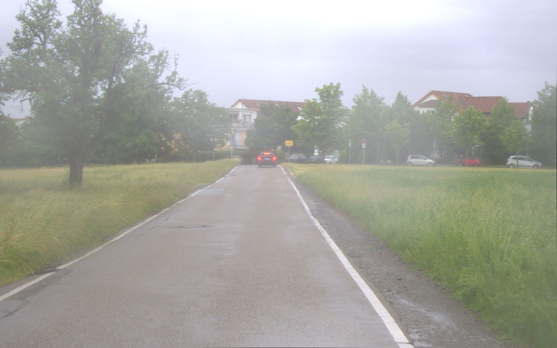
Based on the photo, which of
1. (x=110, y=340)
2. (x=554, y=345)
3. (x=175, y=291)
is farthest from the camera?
(x=175, y=291)

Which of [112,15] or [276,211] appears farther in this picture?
[112,15]

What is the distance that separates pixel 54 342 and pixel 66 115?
102 feet

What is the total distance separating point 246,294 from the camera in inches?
442

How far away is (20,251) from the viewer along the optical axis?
14.9m

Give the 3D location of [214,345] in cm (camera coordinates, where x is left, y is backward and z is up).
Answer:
(51, -821, -144)

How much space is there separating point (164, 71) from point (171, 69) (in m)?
0.43

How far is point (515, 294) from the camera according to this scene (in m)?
9.34

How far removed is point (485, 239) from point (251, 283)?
3.14m

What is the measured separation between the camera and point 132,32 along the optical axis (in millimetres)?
37903

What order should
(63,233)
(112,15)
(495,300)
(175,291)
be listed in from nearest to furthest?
1. (495,300)
2. (175,291)
3. (63,233)
4. (112,15)

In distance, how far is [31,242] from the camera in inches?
589

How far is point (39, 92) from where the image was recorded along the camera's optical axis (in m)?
44.1

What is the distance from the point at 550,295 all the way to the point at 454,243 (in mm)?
5360

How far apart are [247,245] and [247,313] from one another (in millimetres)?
7745

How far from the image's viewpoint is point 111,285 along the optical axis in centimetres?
1222

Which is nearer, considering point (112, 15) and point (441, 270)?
point (441, 270)

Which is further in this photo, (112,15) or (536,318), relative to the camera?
(112,15)

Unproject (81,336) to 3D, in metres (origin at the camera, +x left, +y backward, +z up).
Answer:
(1.70, -8.65, -1.44)

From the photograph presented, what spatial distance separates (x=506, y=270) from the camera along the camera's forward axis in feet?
34.5

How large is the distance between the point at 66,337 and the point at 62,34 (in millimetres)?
32853

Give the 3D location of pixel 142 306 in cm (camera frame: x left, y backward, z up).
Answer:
(141, -1042, -142)

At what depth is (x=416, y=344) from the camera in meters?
8.64
